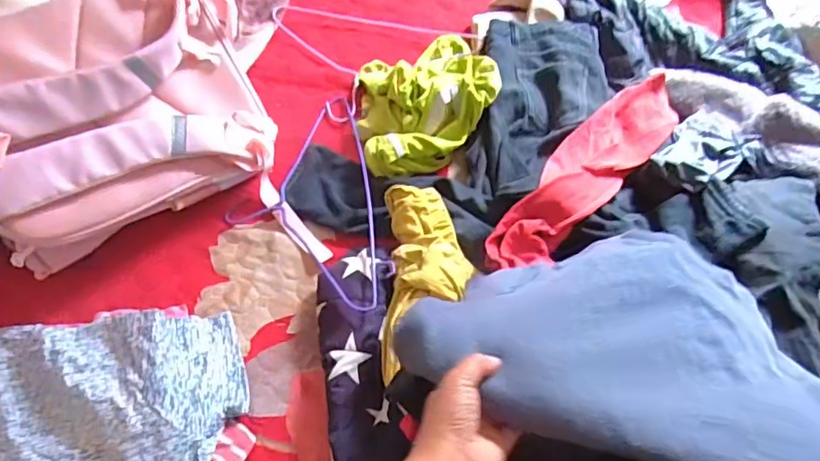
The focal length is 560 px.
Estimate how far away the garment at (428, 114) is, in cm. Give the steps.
Edges: (357, 83), (501, 83)
True size: about 24.0 cm
Size in the image = 501 - 357 = 144 px
Distance = focal length * true size / size in the image = 560 * 24.0 / 144 = 93.3 cm
